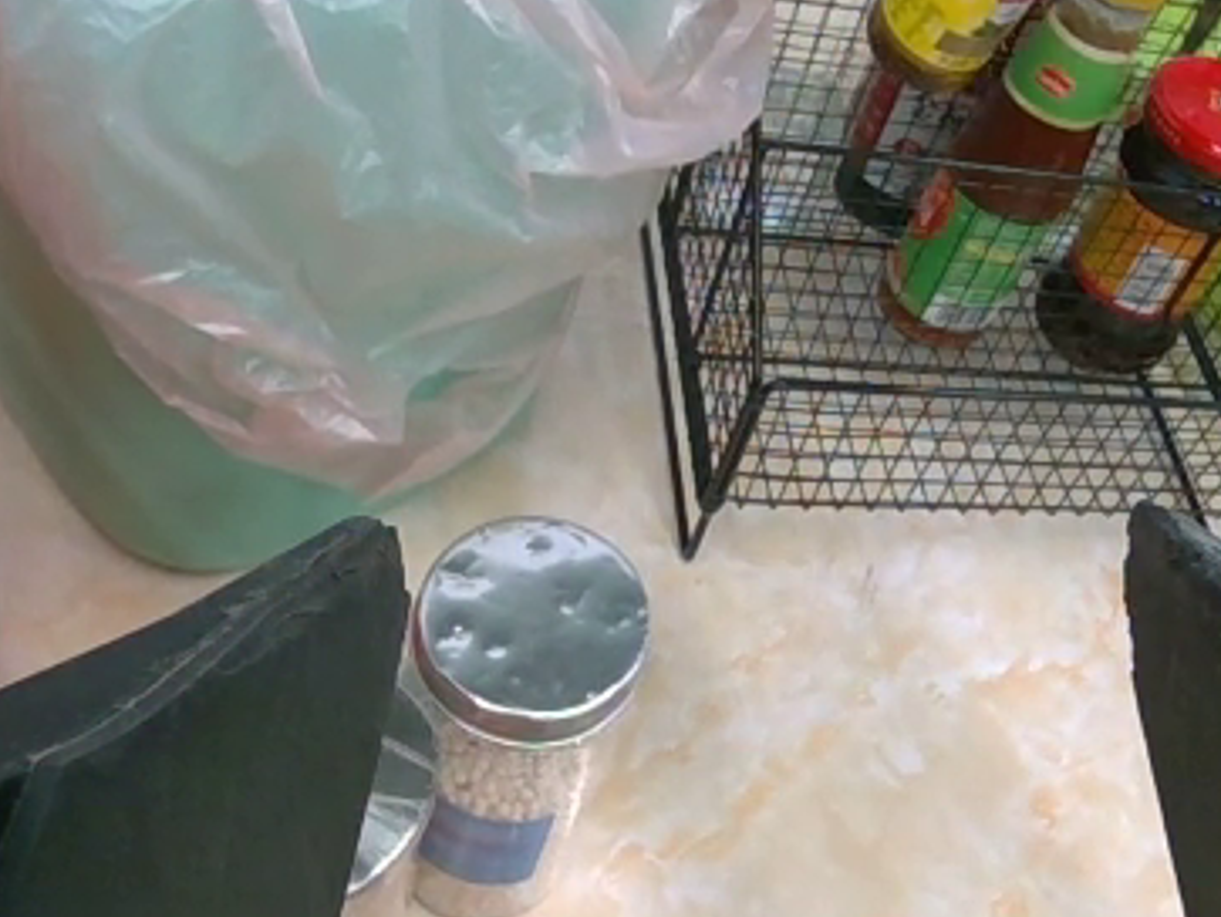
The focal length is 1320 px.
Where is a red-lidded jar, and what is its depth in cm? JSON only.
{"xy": [1215, 146], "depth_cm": 49.7}
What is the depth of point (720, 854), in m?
0.45
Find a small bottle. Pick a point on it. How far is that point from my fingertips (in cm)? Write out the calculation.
Where the fingertips would meet: at (757, 546), depth ≈ 14.9 cm
Small bottle: at (983, 220), depth ≈ 51.7 cm
Ahead = object depth - fingertip depth = 51.7 - 14.9 = 36.8 cm
Right of the fingertips ≈ 9.1 cm
Down from the fingertips ≈ -8.0 cm
Straight-line distance = √(ahead² + right² + down²) = √(36.8² + 9.1² + (-8.0)²) = 38.7 cm
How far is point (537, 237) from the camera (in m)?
0.33
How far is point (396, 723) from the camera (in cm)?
29.2
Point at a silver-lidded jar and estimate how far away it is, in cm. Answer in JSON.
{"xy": [534, 611], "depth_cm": 32.2}
